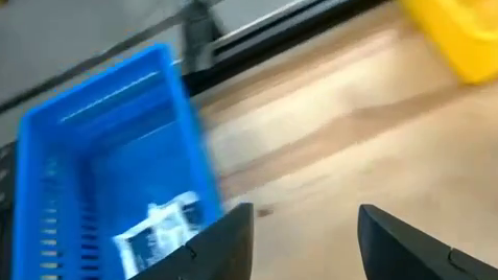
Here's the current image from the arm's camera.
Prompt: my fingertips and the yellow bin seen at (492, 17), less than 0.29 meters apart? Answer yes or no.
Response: yes

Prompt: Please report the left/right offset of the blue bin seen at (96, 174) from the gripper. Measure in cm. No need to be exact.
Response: It comes to 15 centimeters left.

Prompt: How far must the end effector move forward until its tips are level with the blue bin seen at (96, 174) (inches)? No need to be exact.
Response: That'd be 5 inches.

